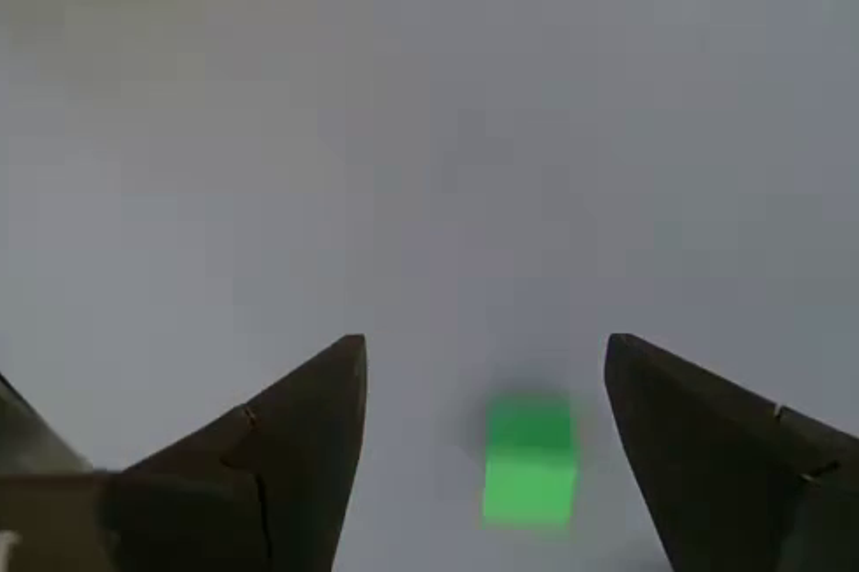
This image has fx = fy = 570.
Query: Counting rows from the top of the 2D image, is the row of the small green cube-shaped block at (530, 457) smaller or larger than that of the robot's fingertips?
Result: The row number is larger for the small green cube-shaped block at (530, 457).
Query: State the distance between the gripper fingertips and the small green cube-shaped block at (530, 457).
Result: Estimated at 9.7 centimetres.
